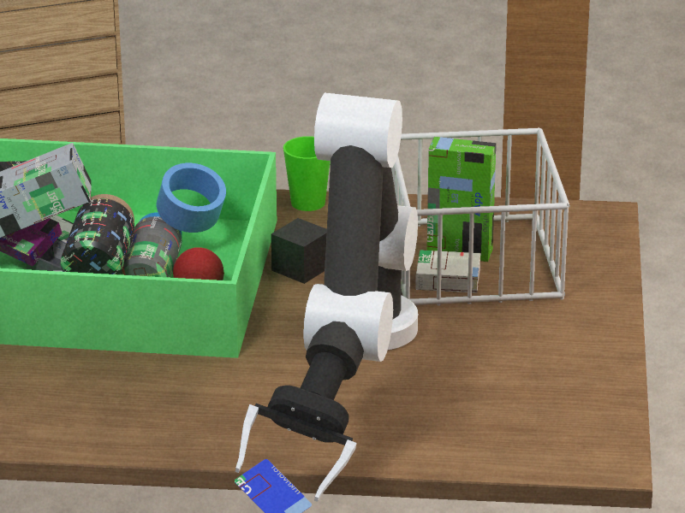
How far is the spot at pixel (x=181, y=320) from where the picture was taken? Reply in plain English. The camera is separated from the spot at pixel (x=181, y=320) by 3.40 meters.
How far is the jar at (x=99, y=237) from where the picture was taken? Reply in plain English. The distance from the camera to the jar at (x=99, y=237) is 3.46 meters.
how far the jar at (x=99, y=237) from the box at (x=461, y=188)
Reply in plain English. The direct distance between the jar at (x=99, y=237) and the box at (x=461, y=188) works out to 0.55 meters.
